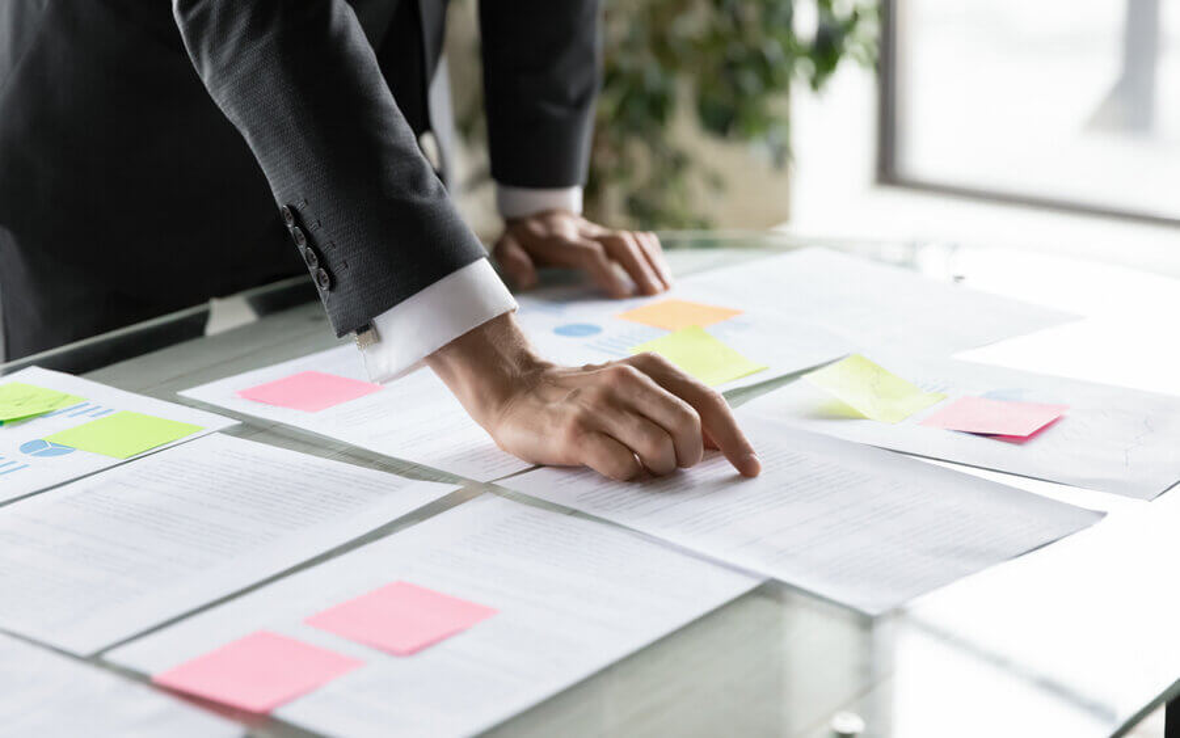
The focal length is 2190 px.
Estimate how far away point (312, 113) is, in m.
1.376
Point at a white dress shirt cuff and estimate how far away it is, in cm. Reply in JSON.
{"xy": [434, 319], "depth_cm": 136.9}
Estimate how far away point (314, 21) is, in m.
1.386
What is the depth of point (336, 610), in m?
1.130
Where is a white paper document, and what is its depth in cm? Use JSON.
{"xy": [825, 518], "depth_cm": 123.3}
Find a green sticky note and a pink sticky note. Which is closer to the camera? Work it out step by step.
Green sticky note: pixel (123, 434), depth ≈ 140.7 cm
Pink sticky note: pixel (257, 673), depth ≈ 106.9 cm
Depths: 106.9 < 140.7
Answer: pink sticky note
